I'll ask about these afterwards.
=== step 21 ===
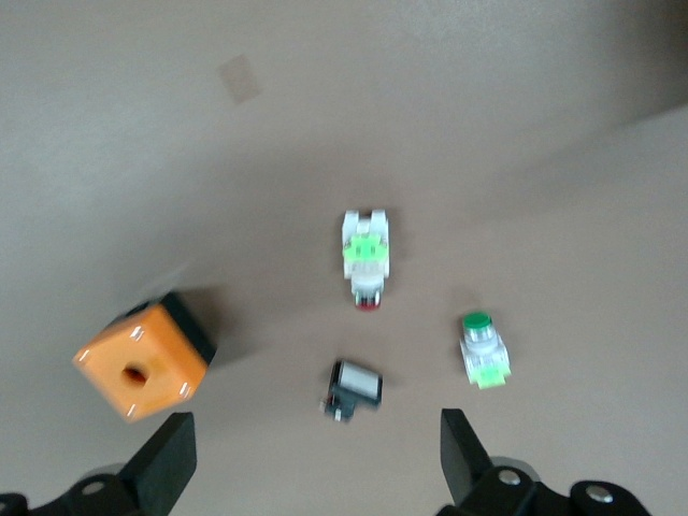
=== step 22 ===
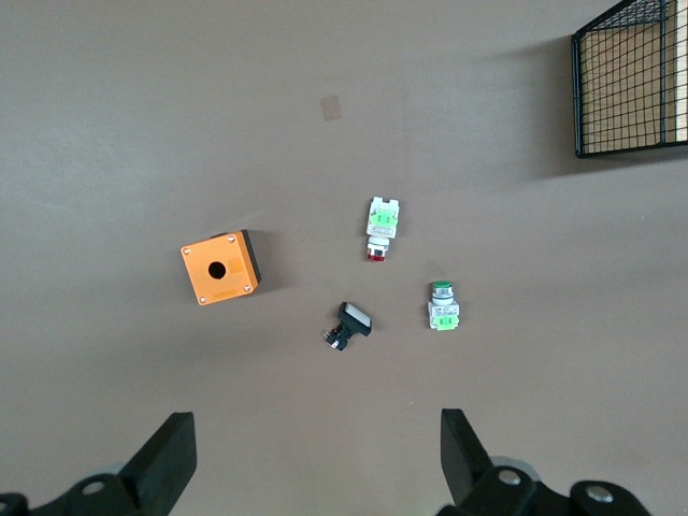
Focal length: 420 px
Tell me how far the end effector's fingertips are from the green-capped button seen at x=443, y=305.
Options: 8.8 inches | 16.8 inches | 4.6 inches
16.8 inches
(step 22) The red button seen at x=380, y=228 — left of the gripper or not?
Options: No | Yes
No
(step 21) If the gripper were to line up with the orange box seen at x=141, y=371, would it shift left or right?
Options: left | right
left
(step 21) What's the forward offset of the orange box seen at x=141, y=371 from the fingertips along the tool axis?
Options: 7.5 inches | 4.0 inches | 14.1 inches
7.5 inches
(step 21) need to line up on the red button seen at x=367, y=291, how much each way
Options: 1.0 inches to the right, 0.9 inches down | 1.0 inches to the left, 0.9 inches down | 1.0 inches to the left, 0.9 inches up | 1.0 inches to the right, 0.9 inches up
1.0 inches to the right, 0.9 inches up
